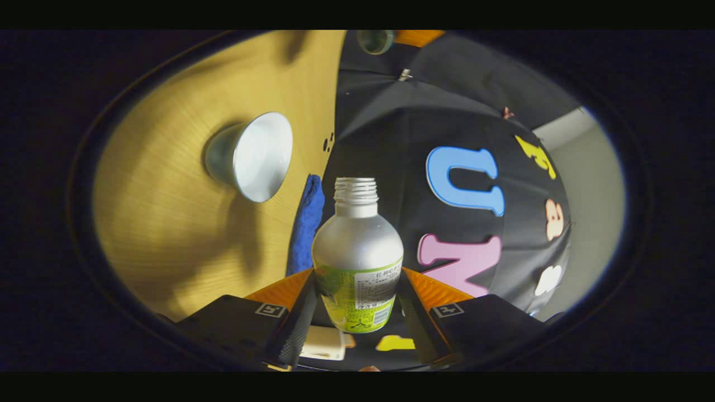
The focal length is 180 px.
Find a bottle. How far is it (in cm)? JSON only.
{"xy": [358, 250], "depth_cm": 9.4}
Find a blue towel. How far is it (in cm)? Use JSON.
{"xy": [309, 215], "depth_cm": 43.1}
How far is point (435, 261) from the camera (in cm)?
48.5
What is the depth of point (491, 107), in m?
0.396
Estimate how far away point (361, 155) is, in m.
0.495
